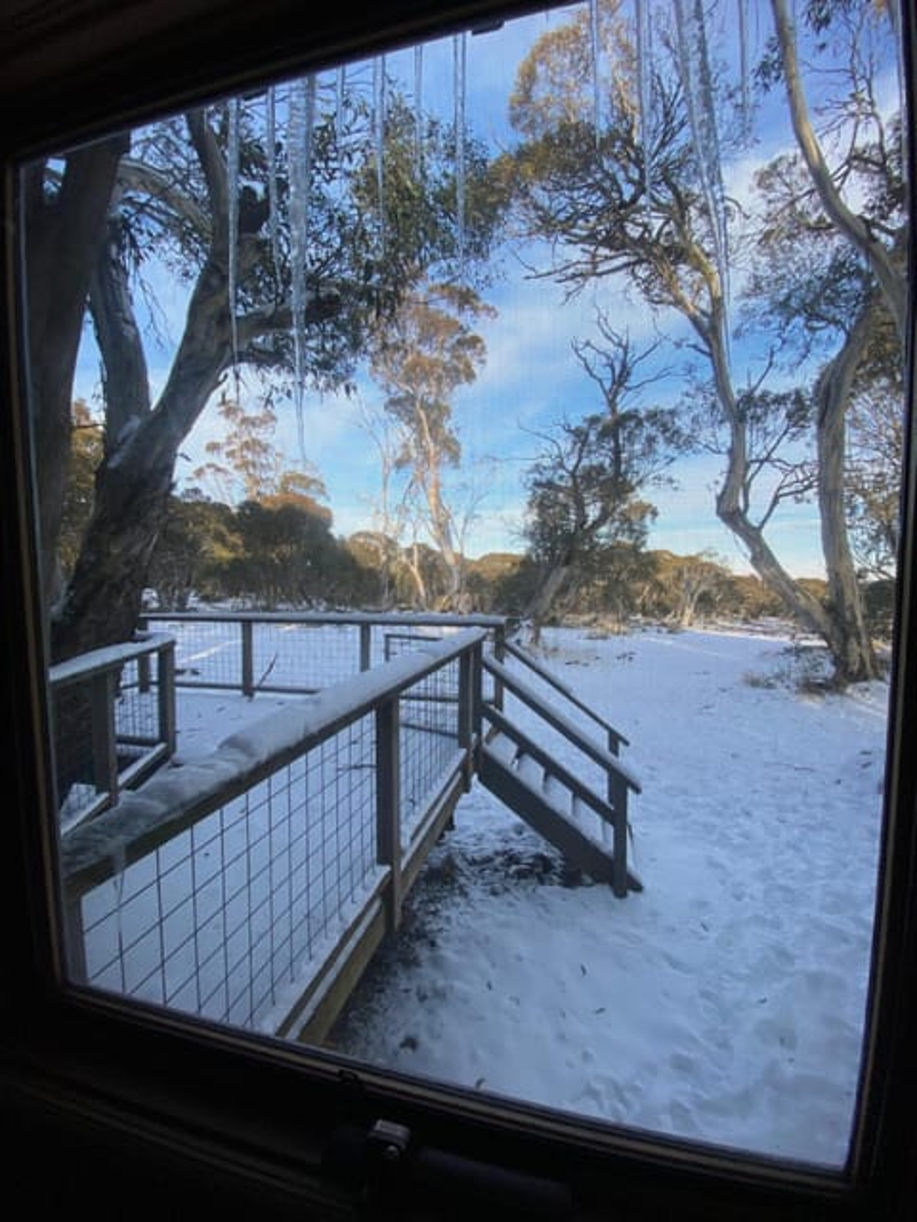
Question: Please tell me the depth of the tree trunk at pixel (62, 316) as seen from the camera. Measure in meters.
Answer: 3.94 m

